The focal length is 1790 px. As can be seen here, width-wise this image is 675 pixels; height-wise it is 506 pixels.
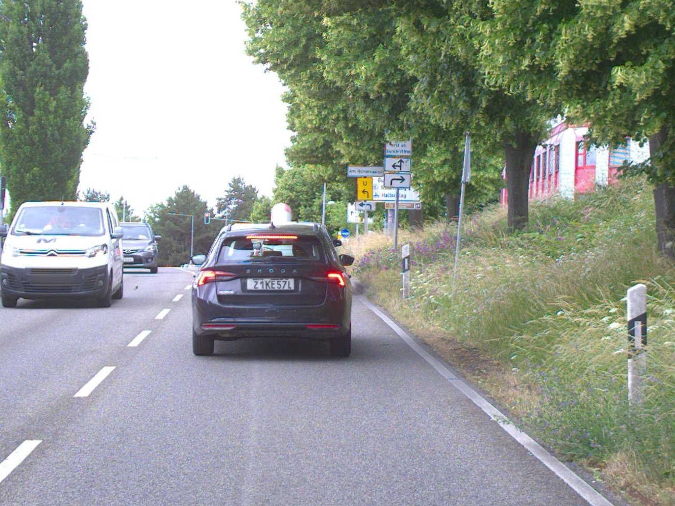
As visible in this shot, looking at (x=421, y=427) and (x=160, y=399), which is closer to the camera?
(x=421, y=427)

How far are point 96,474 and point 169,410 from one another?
11.6 ft

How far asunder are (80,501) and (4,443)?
274 cm

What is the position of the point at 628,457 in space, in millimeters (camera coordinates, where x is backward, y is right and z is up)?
(-11114, 1803, -1260)

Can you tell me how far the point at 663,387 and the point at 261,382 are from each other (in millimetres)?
6845

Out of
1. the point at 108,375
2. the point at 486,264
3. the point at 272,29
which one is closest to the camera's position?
the point at 108,375

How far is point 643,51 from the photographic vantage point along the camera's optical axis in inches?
610

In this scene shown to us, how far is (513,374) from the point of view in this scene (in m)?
17.9

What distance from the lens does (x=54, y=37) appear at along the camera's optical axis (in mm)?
62629

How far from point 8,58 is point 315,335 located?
4288 cm

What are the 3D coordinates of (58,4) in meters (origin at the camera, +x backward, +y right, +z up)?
(-62.72, -9.83, 8.68)

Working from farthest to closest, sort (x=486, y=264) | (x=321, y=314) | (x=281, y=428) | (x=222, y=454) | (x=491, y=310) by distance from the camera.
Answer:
(x=486, y=264)
(x=491, y=310)
(x=321, y=314)
(x=281, y=428)
(x=222, y=454)

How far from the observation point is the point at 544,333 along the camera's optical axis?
18434 millimetres

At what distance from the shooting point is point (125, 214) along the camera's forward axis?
106 feet

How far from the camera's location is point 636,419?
34.2ft

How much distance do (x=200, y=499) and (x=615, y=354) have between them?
4.29 m

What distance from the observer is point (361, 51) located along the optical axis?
32.9 metres

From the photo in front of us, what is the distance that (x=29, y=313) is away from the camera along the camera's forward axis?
2861 cm

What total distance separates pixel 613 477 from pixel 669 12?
5437 mm

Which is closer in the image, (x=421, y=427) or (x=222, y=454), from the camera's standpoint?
(x=222, y=454)

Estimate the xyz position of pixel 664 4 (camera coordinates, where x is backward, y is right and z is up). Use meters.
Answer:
(-14.82, 2.70, 2.04)

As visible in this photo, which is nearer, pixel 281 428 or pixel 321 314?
pixel 281 428

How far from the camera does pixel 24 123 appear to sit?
6305 cm
